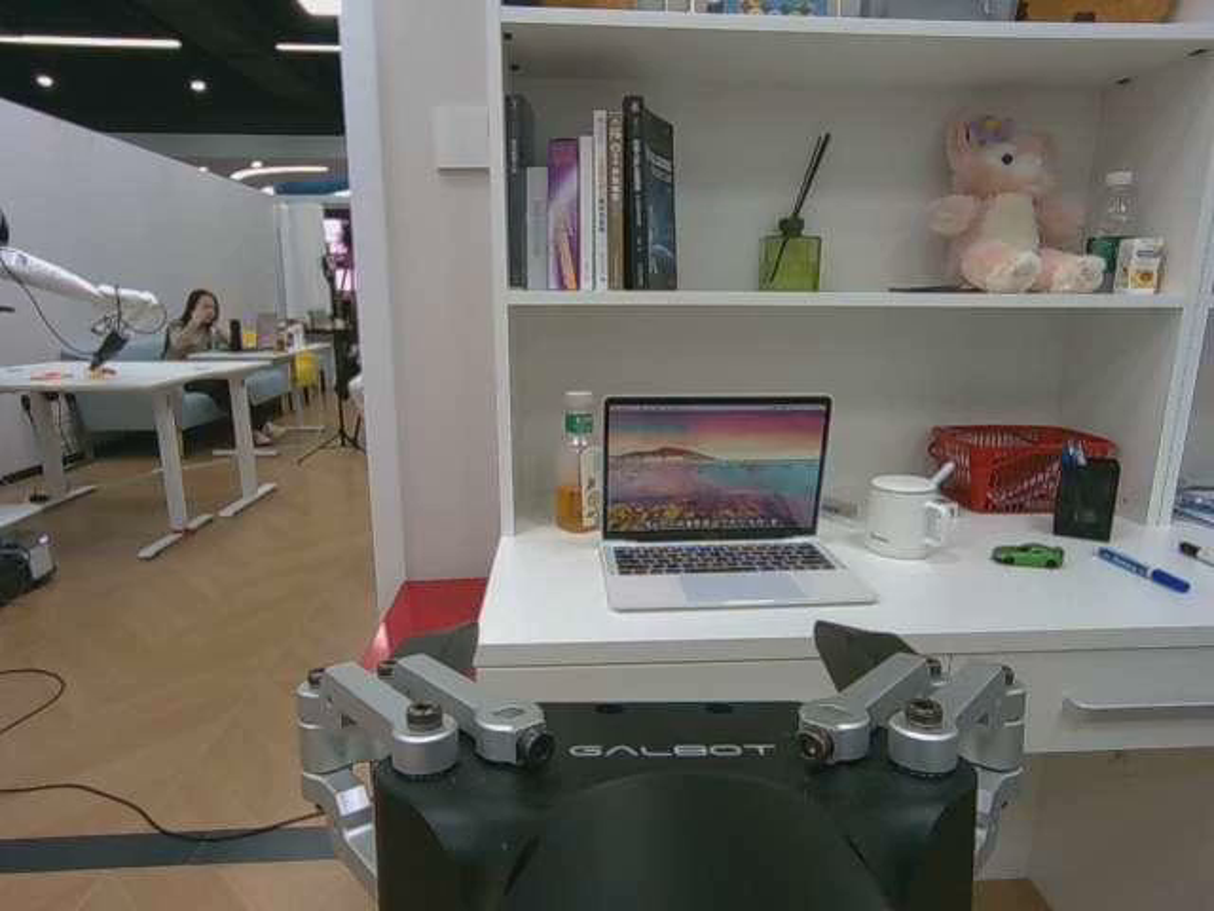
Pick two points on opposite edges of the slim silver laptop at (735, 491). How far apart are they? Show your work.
True size ≈ 25.8 cm
Opposite edges: (733, 398), (739, 606)
Size in the image = √((739 - 733)² + (606 - 398)²) = 208 px
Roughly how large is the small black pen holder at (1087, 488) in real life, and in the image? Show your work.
True size ≈ 11.7 cm
Opposite edges: (1081, 538), (1091, 457)
Size in the image = √((1091 - 1081)² + (538 - 457)²) = 82 px
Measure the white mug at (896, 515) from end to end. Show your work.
True size ≈ 10.5 cm
Opposite edges: (867, 512), (952, 522)
Size in the image = √((952 - 867)² + (522 - 512)²) = 86 px
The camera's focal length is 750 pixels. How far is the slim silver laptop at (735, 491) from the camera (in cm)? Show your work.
Depth = focal length · true size / size in the image = 750 · 25.8 / 208 = 93.0 cm
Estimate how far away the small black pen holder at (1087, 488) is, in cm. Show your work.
Depth = focal length · true size / size in the image = 750 · 11.7 / 82 = 107.0 cm
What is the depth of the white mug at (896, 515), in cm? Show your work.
Depth = focal length · true size / size in the image = 750 · 10.5 / 86 = 91.6 cm
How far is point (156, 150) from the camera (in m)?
4.986
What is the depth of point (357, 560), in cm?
313.3
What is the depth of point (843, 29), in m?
0.949
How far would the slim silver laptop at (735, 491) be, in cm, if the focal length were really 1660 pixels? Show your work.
Depth = focal length · true size / size in the image = 1660 · 25.8 / 208 = 205.9 cm
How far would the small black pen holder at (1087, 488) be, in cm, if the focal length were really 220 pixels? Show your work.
Depth = focal length · true size / size in the image = 220 · 11.7 / 82 = 31.4 cm
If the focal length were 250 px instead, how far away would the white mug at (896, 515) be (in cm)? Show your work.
Depth = focal length · true size / size in the image = 250 · 10.5 / 86 = 30.5 cm
